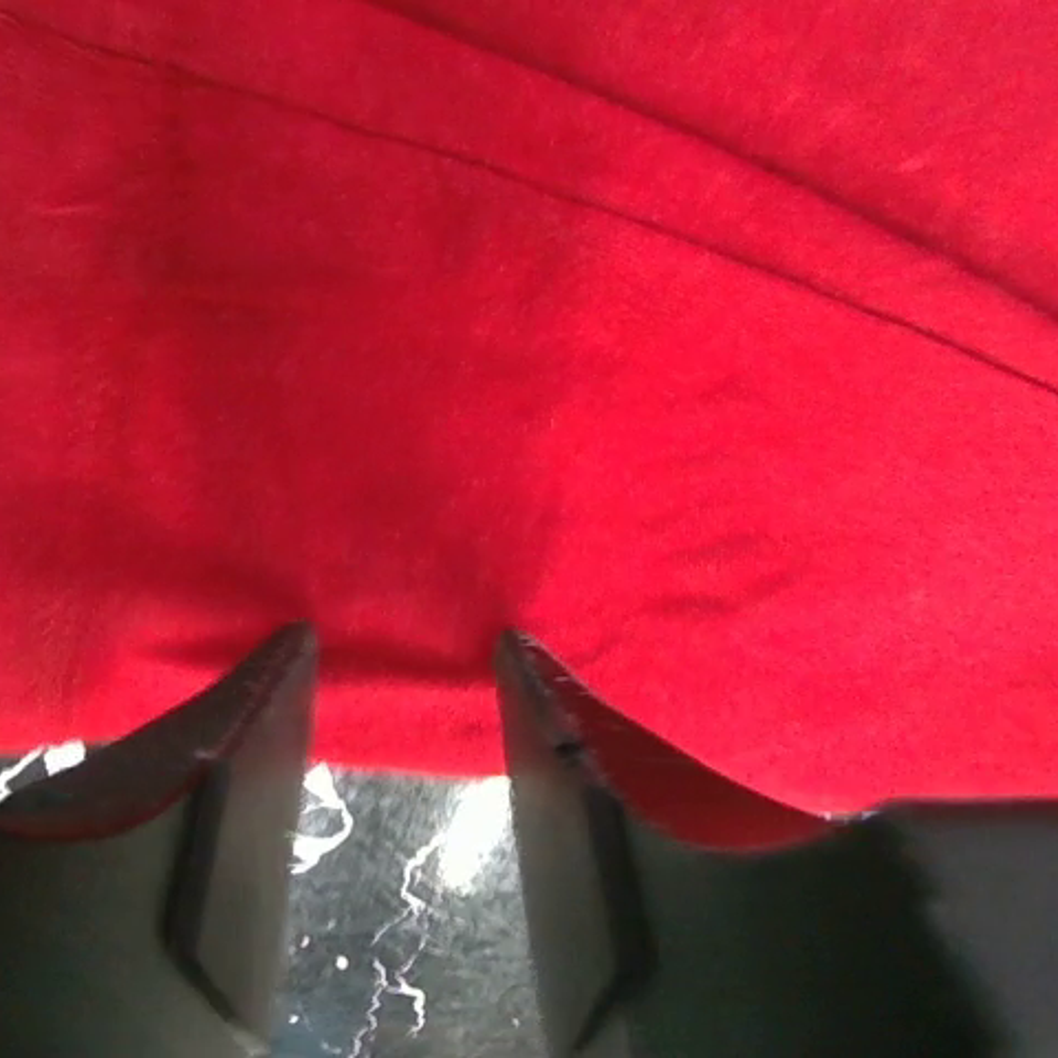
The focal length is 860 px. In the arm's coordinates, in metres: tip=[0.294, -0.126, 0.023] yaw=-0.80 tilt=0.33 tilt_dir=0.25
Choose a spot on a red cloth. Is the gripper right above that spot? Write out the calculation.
Red cloth: at (664, 336)
Spot straight below the gripper: (404, 648)
Gap right in the image ≈ 0.037 m
Gap up in the image ≈ 0.054 m
Image right, in the arm's axes = (cos(yaw), sin(yaw)) = (cos(-0.80), sin(-0.80)) = (0.697, -0.717)
Image up, in the arm's axes = (-sin(yaw), cos(yaw)) = (0.717, 0.697)
Move = gap right × image right + gap up × image up = 0.037 × (0.697, -0.717) + 0.054 × (0.717, 0.697) = (0.065, 0.011) m
New position = tip + move = (0.294, -0.126) + (0.065, 0.011) = (0.359, -0.115) m
Distance to move = √(0.065² + 0.011²) = 0.066 m
Lined up (within 0.02 m)? 0.066 ≥ 0.02, so no
